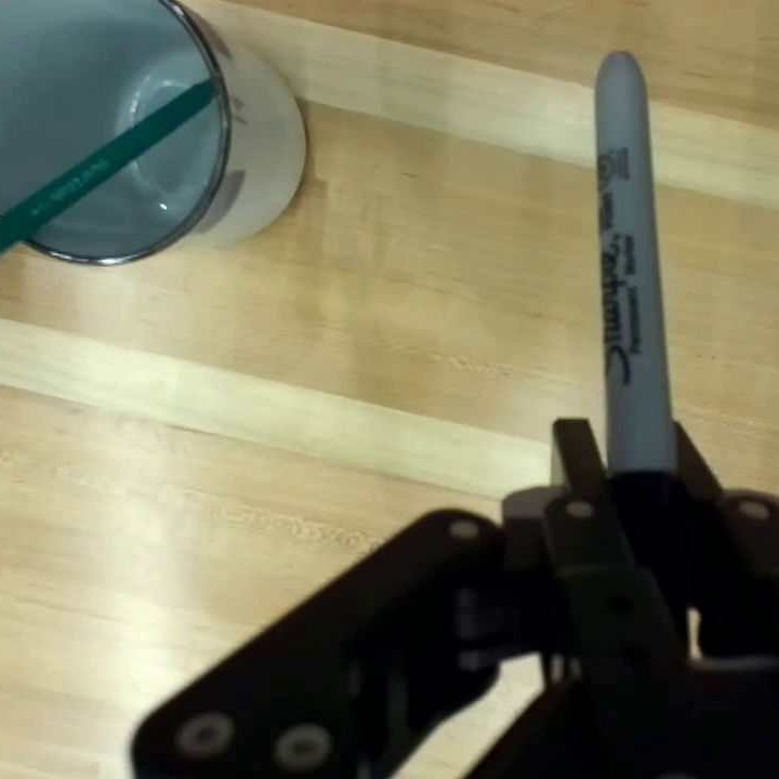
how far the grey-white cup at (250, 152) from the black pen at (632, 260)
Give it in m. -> Somewhere around 0.120 m.
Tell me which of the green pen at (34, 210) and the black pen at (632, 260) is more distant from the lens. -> The green pen is further.
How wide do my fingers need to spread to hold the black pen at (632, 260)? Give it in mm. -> 11 mm, roughly.
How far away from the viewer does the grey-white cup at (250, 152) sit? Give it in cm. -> I'd estimate 22.0 cm.
